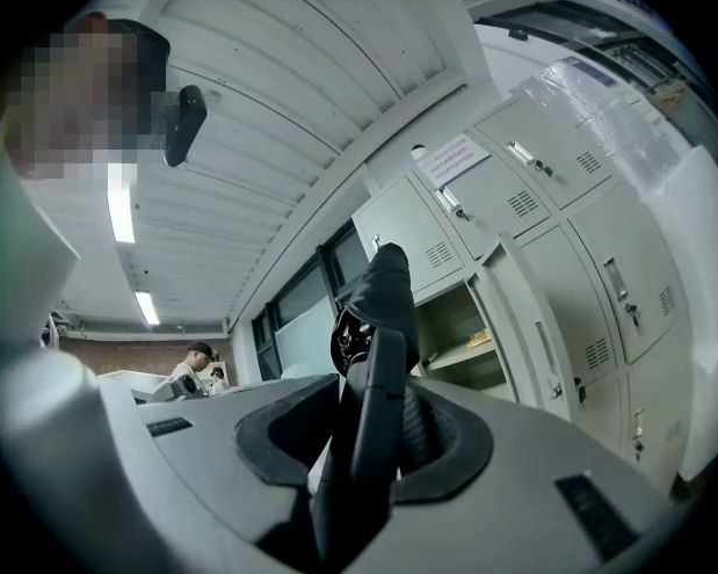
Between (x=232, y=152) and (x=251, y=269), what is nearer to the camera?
(x=232, y=152)

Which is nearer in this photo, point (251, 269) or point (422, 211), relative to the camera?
point (422, 211)

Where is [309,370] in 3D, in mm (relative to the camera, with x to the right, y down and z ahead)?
(-436, 724, 1409)

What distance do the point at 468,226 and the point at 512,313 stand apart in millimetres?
294

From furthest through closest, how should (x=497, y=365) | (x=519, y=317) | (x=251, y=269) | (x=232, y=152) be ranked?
1. (x=251, y=269)
2. (x=232, y=152)
3. (x=497, y=365)
4. (x=519, y=317)

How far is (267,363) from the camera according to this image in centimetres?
304.7

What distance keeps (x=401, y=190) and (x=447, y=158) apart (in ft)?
0.68

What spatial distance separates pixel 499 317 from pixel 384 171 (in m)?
1.38

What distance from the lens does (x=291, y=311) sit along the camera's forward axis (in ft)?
8.88

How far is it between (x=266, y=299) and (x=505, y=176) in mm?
3437

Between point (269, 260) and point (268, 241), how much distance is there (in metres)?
0.27

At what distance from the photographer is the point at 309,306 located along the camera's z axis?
94.10 inches

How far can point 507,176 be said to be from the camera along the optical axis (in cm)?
37.5

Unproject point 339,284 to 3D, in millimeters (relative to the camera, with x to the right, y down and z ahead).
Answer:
(-223, -26, 1966)

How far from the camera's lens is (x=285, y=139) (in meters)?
1.17

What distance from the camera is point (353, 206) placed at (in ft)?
5.66

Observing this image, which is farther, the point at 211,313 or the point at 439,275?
the point at 211,313

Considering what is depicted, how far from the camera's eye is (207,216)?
147.9cm

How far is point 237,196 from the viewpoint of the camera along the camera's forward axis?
4.803 feet

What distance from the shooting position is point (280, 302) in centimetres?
301.9

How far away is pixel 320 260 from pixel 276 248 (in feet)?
2.20

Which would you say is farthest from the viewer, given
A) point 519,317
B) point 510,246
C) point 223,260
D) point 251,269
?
point 251,269

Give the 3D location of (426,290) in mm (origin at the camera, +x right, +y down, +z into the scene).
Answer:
(214, 11, 535)
